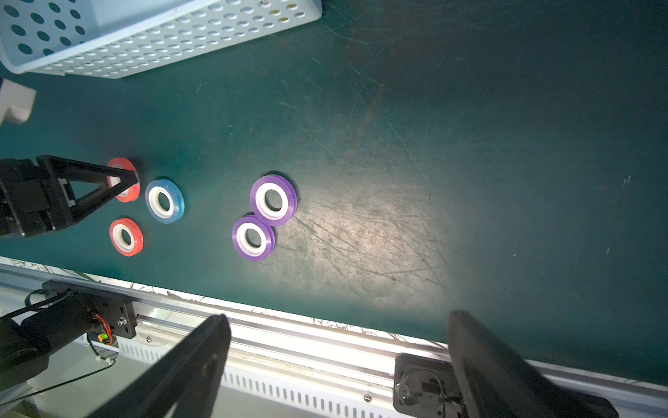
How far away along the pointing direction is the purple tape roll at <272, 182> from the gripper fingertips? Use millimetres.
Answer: 173
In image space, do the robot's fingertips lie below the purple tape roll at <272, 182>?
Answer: yes
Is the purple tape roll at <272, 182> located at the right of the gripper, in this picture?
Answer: no
